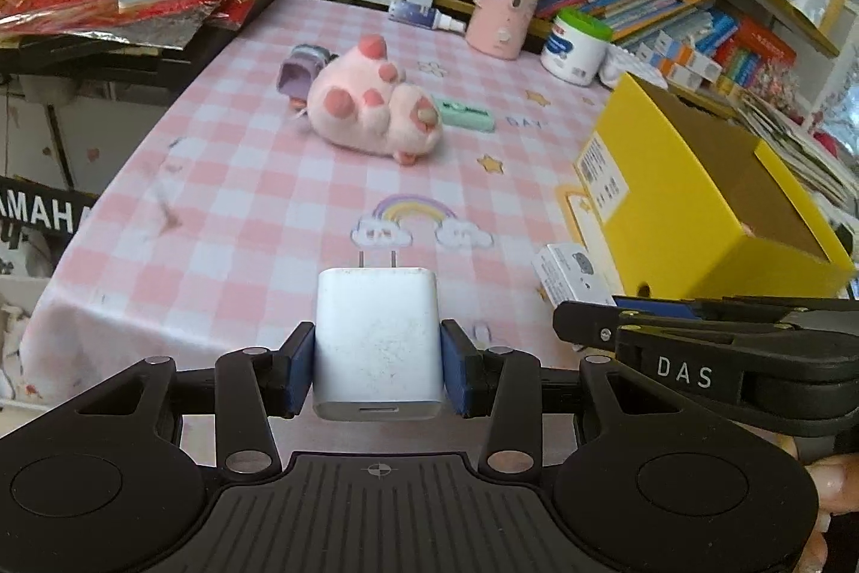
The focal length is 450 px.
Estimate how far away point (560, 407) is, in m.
0.090
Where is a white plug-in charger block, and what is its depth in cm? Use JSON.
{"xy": [378, 368], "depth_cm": 13.3}
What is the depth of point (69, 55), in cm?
38.5
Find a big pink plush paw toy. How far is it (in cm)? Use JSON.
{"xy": [361, 105], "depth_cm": 33.3}
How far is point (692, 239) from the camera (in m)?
0.259
